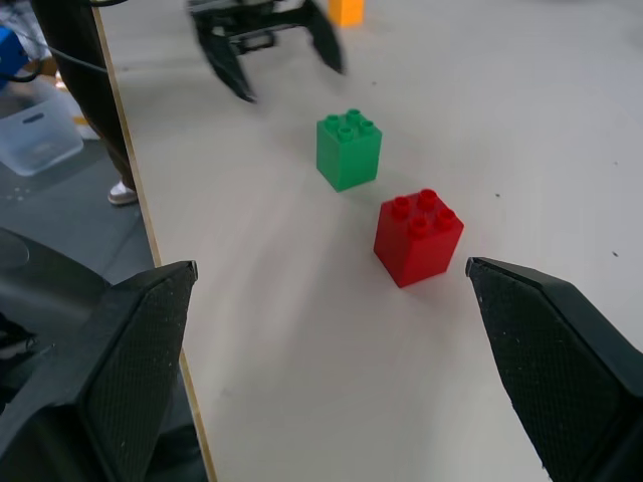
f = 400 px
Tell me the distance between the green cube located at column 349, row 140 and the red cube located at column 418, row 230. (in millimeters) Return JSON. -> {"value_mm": 83}
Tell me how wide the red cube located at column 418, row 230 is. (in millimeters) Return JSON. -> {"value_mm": 49}
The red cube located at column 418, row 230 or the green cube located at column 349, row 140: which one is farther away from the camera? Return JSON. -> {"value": "green cube"}
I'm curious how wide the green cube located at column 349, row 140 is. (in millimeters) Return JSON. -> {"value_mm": 41}
